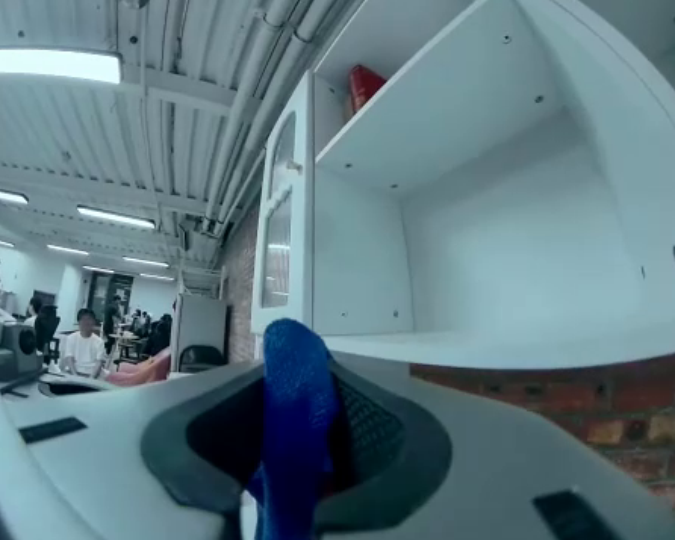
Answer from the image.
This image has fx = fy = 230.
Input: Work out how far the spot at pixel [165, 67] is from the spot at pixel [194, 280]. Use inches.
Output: 110.0
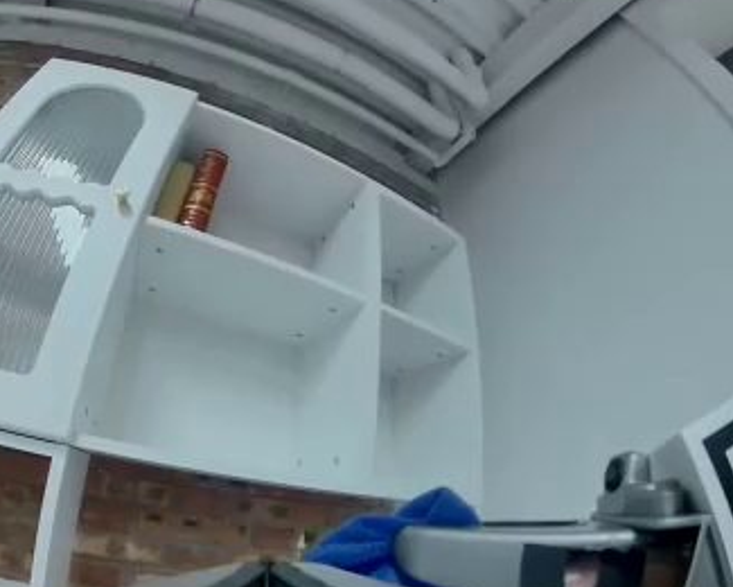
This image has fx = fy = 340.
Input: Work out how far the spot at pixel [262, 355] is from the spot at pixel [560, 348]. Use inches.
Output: 33.0
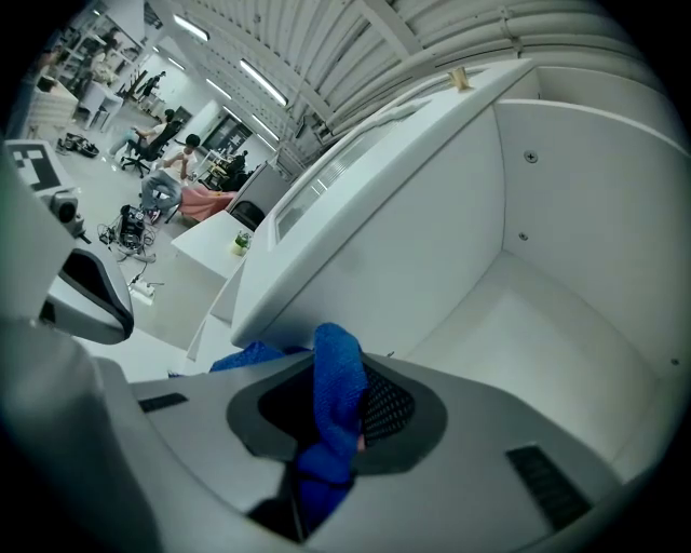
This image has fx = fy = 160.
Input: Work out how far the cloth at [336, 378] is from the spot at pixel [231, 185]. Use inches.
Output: 119.8
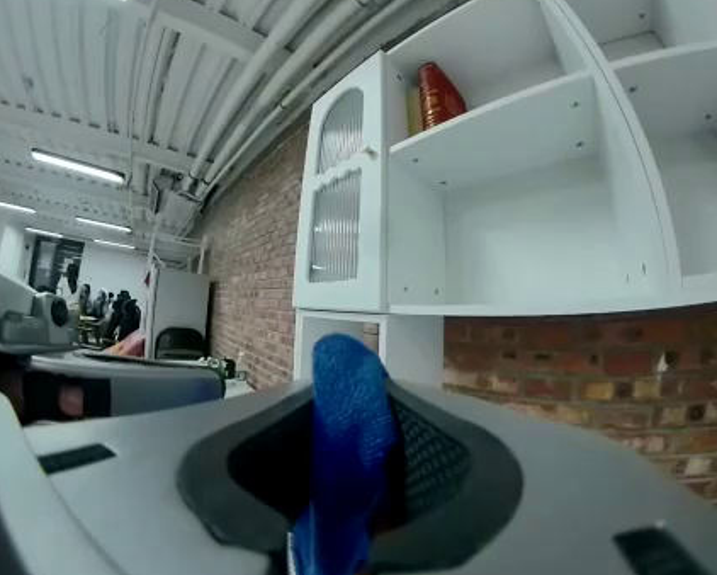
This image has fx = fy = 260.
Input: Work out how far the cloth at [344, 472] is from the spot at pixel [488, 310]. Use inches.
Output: 12.2
